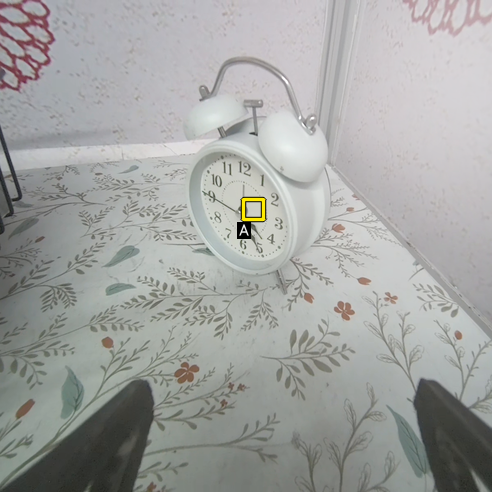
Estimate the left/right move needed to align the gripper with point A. 2.6 centimetres to the left.
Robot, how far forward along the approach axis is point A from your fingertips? 14.0 centimetres.
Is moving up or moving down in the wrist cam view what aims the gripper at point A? Up.
